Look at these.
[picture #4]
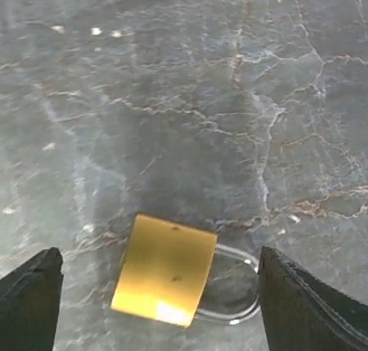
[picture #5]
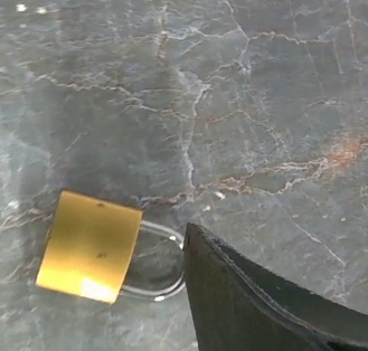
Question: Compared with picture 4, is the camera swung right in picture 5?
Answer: yes

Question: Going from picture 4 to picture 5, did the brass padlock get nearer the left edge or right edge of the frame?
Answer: left edge

